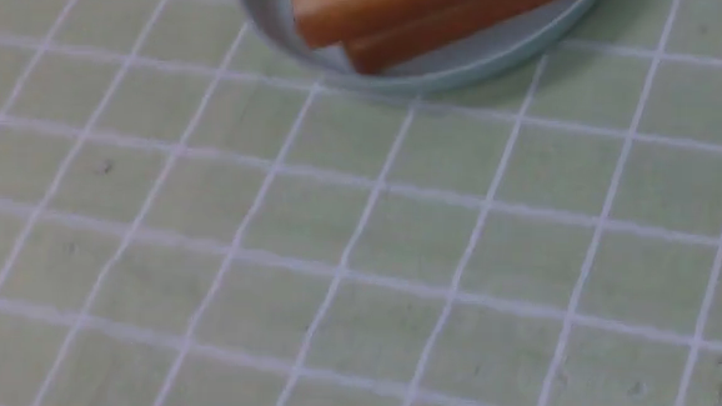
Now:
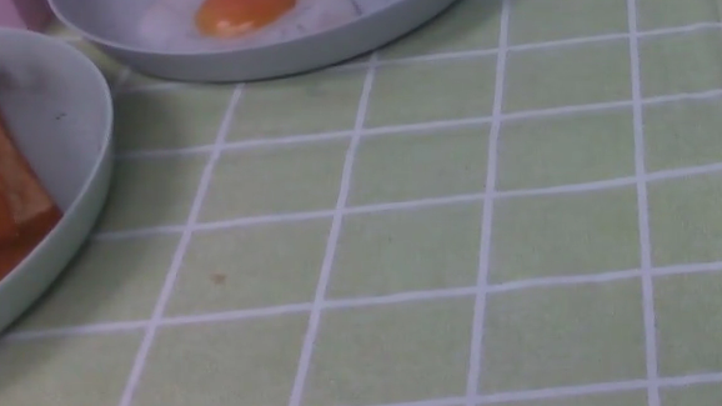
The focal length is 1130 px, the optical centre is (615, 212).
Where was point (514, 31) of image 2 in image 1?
out of view
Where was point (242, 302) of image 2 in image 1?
[719, 52]
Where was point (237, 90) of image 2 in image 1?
out of view
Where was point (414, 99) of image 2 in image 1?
out of view
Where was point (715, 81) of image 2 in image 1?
out of view
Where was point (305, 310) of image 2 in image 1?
out of view
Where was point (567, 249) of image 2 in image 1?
out of view
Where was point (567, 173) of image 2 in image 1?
out of view
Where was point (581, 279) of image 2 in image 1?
out of view
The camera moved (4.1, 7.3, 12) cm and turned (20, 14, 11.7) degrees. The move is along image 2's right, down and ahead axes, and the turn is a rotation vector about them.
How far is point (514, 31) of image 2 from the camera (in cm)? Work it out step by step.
In image 1: out of view, so can't triangulate
Depth: about 41.8 cm
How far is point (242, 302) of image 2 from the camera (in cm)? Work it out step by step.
In image 1: (719, 52)
Lens distortion: small
With the camera's turn undone = (719, 52) rotated by (-20, -14, -11.7) degrees = (446, 461)
Shift in x = 446 - 242 = 204 px
Pixels from centre = 446 - 615 = -169 px
Depth = (focal length * move right - pixels from centre * move ahead) / shift = (1130 * 4.1 - (-169) * 12) / 204 = (4633 - (-2028)) / 204 = 6661 / 204 = 32.7 cm
